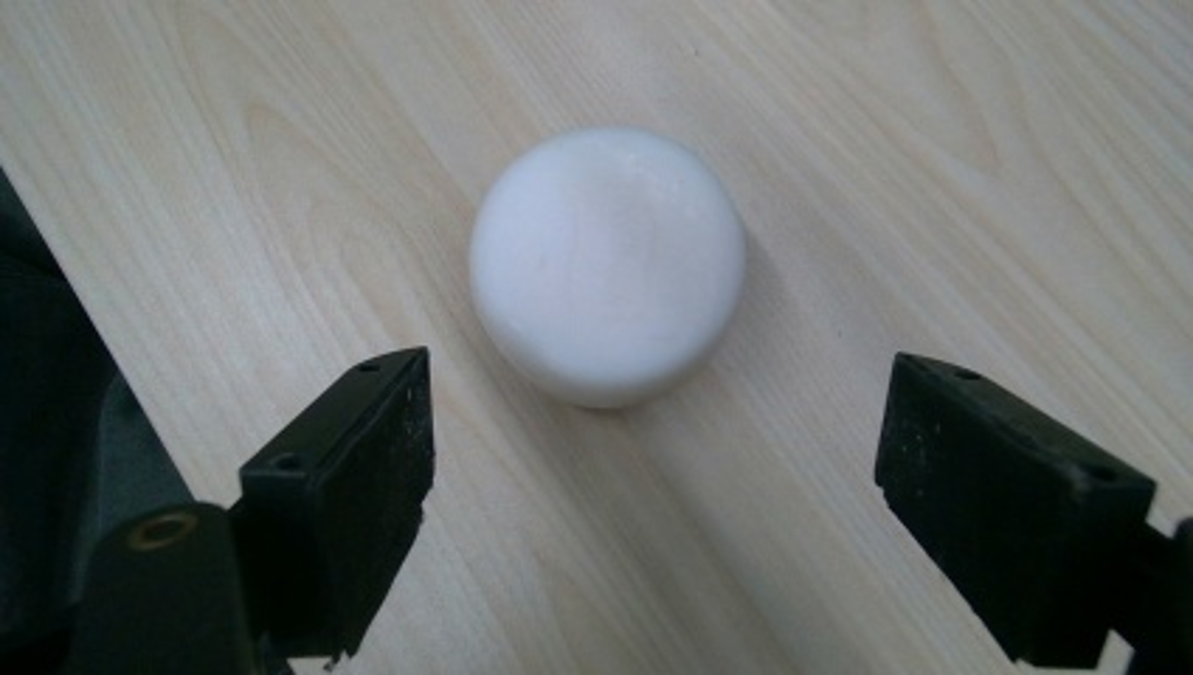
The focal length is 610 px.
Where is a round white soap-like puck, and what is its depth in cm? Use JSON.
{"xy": [611, 260], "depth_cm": 13.7}
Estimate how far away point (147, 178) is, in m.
0.177
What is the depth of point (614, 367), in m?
0.134
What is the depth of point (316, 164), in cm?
17.8
